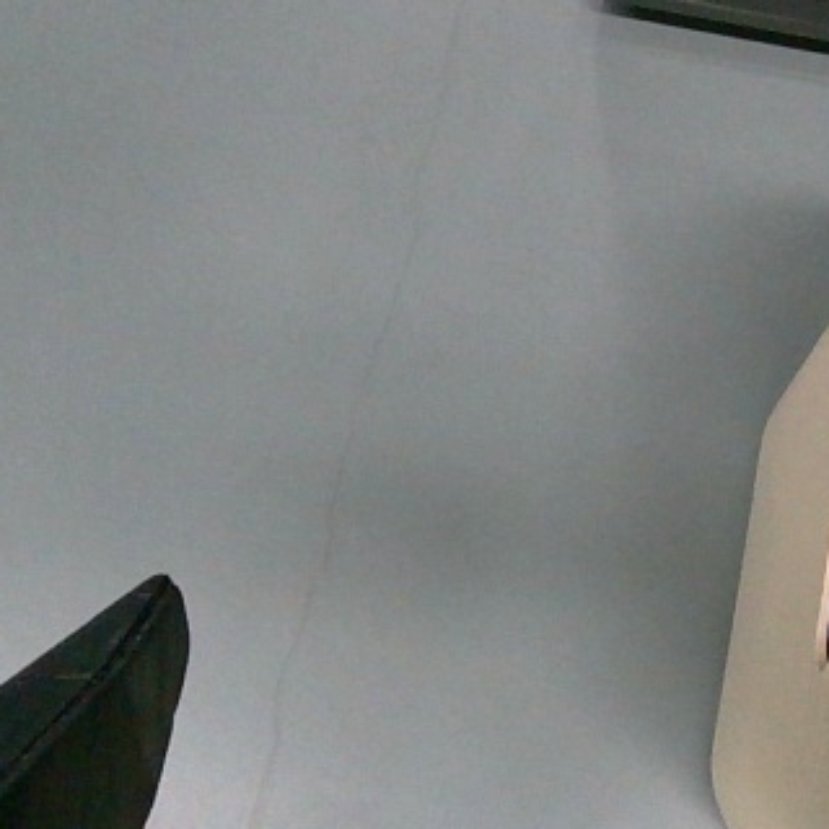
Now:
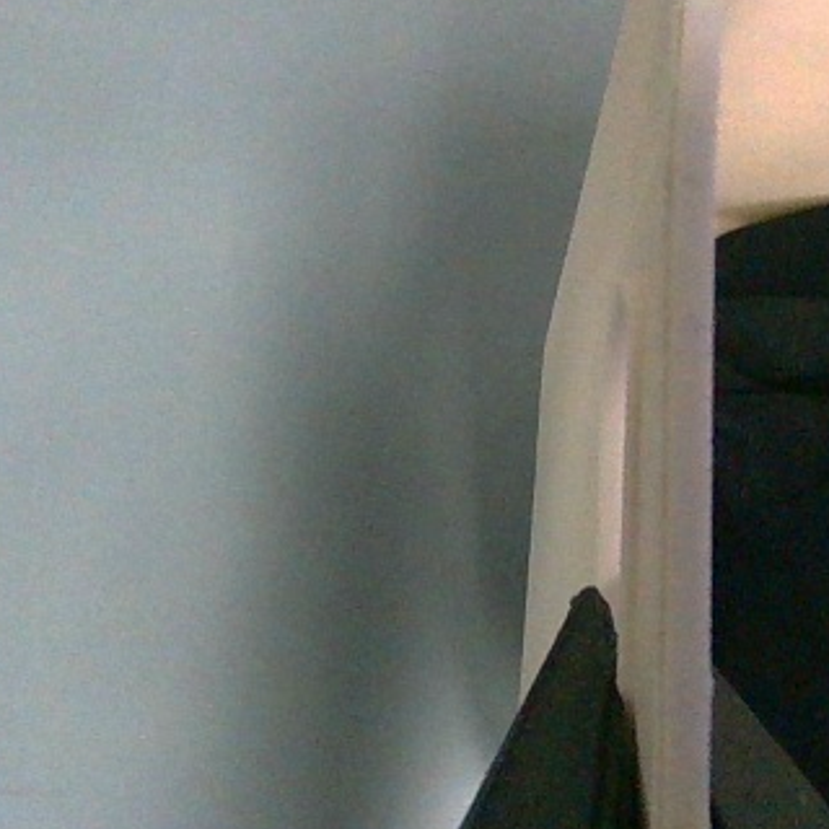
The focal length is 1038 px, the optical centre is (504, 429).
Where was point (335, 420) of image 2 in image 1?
[562, 452]
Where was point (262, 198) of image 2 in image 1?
[510, 272]
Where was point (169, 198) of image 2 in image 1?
[436, 268]
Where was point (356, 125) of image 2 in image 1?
[587, 218]
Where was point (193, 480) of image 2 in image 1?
[445, 492]
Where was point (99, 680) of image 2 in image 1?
[364, 646]
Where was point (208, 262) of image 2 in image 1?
[465, 320]
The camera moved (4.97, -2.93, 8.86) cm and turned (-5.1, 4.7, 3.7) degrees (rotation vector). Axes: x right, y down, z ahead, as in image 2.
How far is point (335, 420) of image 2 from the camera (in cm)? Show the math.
In image 1: (562, 452)
Lens distortion: small
With the camera's turn undone = (562, 452) rotated by (5.1, -4.7, -3.7) degrees = (475, 358)
Disparity in x = 475 - 335 = 140 px
Pixels from centre = 475 - 504 = -29 px
Depth = (focal length * move right - pixels from centre * move ahead) / disparity = (1038 * 4.97 - (-29) * 8.86) / 140 = (5158.86 - (-256.94)) / 140 = 5415.8 / 140 = 38.7 cm
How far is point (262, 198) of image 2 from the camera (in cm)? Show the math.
In image 1: (510, 272)
Lens distortion: small
With the camera's turn undone = (510, 272) rotated by (5.1, -4.7, -3.7) degrees = (411, 178)
Disparity in x = 411 - 262 = 149 px
Pixels from centre = 411 - 504 = -93 px
Depth = (focal length * move right - pixels from centre * move ahead) / disparity = (1038 * 4.97 - (-93) * 8.86) / 149 = (5158.86 - (-823.98)) / 149 = 5982.84 / 149 = 40.2 cm
